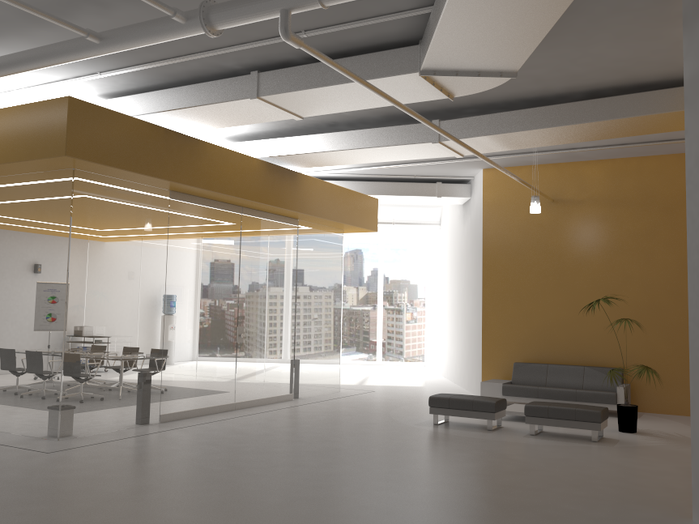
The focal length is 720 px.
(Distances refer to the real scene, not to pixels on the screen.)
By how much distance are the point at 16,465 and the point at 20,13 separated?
4521 mm

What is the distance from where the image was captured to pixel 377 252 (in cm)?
2225

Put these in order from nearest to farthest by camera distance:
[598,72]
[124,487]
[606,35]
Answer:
[124,487]
[606,35]
[598,72]

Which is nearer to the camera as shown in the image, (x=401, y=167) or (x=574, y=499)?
(x=574, y=499)

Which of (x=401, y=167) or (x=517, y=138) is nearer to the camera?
(x=517, y=138)

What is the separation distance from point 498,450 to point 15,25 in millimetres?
7198

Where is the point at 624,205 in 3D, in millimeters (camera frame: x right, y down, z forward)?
(4925, -1020, 12999)

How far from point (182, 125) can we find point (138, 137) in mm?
911

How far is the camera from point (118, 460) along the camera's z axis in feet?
24.7

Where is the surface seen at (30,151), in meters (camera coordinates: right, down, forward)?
(-3.74, -1.30, 8.31)

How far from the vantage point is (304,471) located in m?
7.26

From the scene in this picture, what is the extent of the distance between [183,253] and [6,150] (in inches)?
113

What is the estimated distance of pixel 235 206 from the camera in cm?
1156

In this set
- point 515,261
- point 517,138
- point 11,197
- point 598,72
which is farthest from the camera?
point 515,261

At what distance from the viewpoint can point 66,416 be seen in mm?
8594

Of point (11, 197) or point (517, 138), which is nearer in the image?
point (11, 197)

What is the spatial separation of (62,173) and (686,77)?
22.8 ft

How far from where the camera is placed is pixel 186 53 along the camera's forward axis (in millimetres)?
8105

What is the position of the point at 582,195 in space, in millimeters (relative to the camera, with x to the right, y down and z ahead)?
(4303, -1229, 13348)

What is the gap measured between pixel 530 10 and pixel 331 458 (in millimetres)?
4982

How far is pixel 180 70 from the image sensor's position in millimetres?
8673

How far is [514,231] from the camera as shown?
13.9 m

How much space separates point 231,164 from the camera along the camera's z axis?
10677 mm
